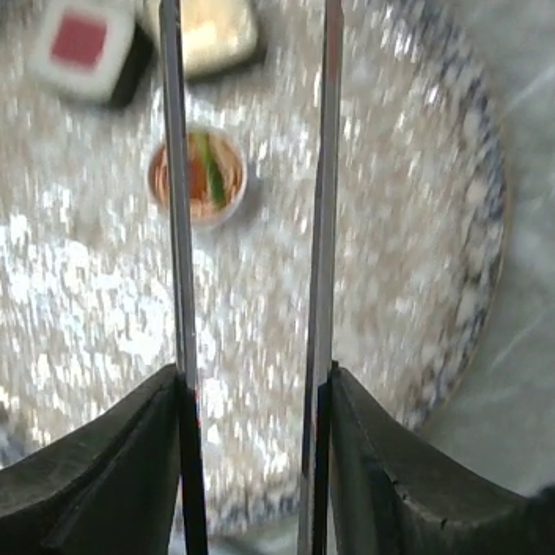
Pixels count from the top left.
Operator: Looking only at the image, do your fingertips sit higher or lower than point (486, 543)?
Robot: Higher.
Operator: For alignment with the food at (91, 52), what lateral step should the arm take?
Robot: 7.2 cm to the left.
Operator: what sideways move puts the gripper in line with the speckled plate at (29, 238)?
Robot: 10.9 cm to the left.
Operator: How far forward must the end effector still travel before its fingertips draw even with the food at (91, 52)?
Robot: Around 15.9 cm.
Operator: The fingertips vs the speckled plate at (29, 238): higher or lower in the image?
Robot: Lower.
